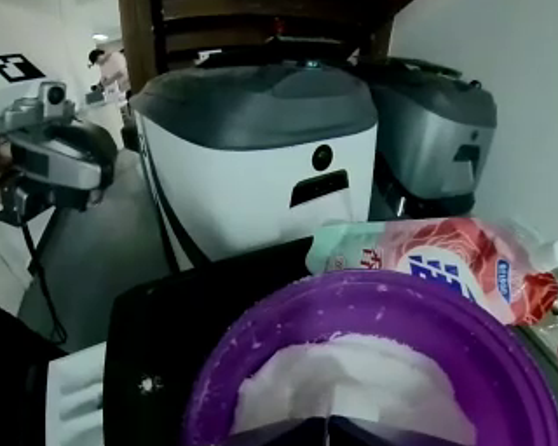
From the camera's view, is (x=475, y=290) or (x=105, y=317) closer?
(x=475, y=290)

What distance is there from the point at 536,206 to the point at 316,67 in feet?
3.533

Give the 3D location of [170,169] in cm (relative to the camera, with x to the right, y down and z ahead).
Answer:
(-22.5, -11.5, 55.4)

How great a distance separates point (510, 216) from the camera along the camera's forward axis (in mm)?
950

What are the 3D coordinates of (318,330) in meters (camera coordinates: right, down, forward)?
(0.024, 0.067, 0.154)

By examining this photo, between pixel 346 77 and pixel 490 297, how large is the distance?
19.11 inches

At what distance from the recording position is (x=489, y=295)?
18.9 centimetres

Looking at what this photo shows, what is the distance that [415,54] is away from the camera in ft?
4.201

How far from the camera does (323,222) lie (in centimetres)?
62.8

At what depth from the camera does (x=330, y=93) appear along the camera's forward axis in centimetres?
49.7

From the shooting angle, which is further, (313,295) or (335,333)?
(335,333)

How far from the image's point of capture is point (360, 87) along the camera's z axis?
54.8 centimetres

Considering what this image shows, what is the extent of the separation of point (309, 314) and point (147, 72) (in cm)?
149.2

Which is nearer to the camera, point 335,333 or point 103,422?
point 335,333

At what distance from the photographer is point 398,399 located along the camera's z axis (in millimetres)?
130

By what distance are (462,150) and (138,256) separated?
1.894 metres

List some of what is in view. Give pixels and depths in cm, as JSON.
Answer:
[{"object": "white machine", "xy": [267, 152], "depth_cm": 48.2}]

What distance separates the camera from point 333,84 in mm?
493
